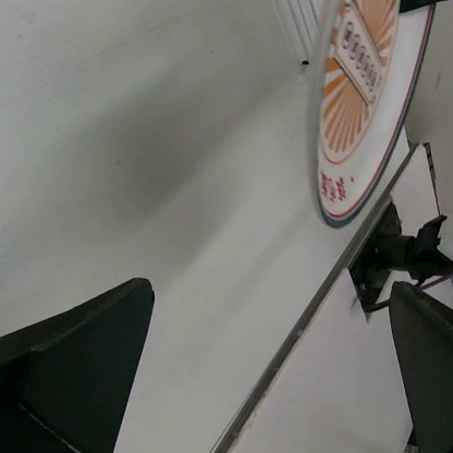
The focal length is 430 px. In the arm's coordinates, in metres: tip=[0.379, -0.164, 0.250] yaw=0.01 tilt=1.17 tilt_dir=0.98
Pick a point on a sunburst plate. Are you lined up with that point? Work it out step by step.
Sunburst plate: pixel (363, 97)
Where the gripper would land, going straight down: (1, 260)
Error right in the picture ≈ 0.101 m
Error up in the picture ≈ 0.095 m
Picture right, in the arm's axes = (cos(yaw), sin(yaw)) = (cos(0.01), sin(0.01)) = (1.000, 0.010)
Picture up, in the arm's axes = (-sin(yaw), cos(yaw)) = (-0.010, 1.000)
Move = error right · picture right + error up · picture up = 0.101 · (1.000, 0.010) + 0.095 · (-0.010, 1.000) = (0.100, 0.096) m
Target = tip + move = (0.379, -0.164) + (0.100, 0.096) = (0.479, -0.068) m
Distance to move = √(0.100² + 0.096²) = 0.139 m
Lined up (within 0.02 m)? 0.139 ≥ 0.02, so no
